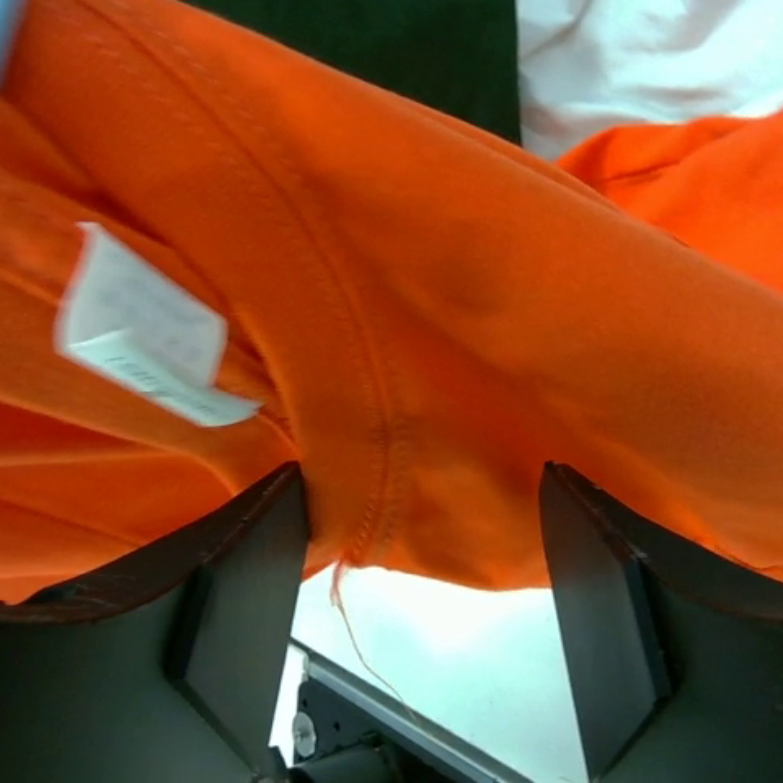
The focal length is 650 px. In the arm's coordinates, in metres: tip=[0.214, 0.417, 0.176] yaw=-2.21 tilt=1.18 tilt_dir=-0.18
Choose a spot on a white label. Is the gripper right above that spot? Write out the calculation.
White label: pixel (129, 325)
Where the gripper would land: (423, 478)
Offset right in the image ≈ 0.023 m (measured in the arm's xy plane; from this camera angle, the point appears left of the landing spot)
Offset up in the image ≈ 0.021 m
Image right, in the arm's axes = (cos(yaw), sin(yaw)) = (cos(-2.21), sin(-2.21)) = (-0.597, -0.803)
Image up, in the arm's axes = (-sin(yaw), cos(yaw)) = (0.803, -0.597)
Move = offset right × image right + offset up × image up = 0.023 × (-0.597, -0.803) + 0.021 × (0.803, -0.597) = (0.003, -0.031) m
Target = tip + move = (0.214, 0.417) + (0.003, -0.031) = (0.217, 0.386) m
Length of the move = √(0.003² + (-0.031)²) = 0.031 m
Lined up (within 0.02 m)? 0.031 ≥ 0.02, so no
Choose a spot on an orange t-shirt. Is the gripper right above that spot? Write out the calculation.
Orange t-shirt: pixel (713, 333)
Where the gripper would land: (423, 478)
Offset right in the image ≈ 0.063 m
Offset up in the image ≈ 0.026 m
Image right, in the arm's axes = (cos(yaw), sin(yaw)) = (cos(-2.21), sin(-2.21)) = (-0.597, -0.803)
Image up, in the arm's axes = (-sin(yaw), cos(yaw)) = (0.803, -0.597)
Move = offset right × image right + offset up × image up = 0.063 × (-0.597, -0.803) + 0.026 × (0.803, -0.597) = (-0.017, -0.066) m
Target = tip + move = (0.214, 0.417) + (-0.017, -0.066) = (0.197, 0.351) m
Length of the move = √((-0.017)² + (-0.066)²) = 0.068 m
Lined up (within 0.02 m)? 0.068 ≥ 0.02, so no
